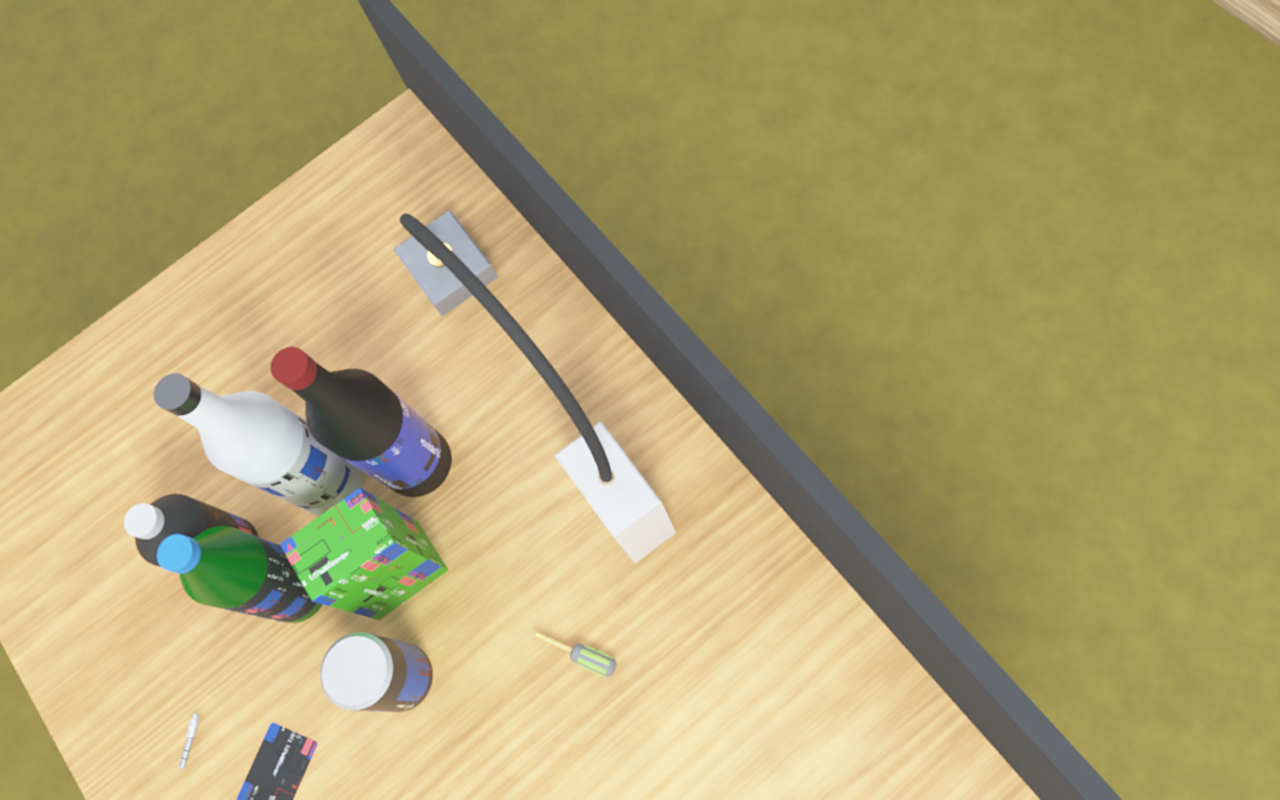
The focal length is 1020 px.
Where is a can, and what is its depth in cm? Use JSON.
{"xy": [375, 674], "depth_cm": 88.2}
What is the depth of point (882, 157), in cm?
200.4
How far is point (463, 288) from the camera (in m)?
1.095
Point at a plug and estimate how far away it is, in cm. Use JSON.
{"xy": [189, 739], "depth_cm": 99.9}
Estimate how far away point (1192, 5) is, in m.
2.025
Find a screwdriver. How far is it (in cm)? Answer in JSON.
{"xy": [585, 656], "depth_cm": 96.7}
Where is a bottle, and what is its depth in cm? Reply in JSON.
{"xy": [261, 444], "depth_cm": 87.4}
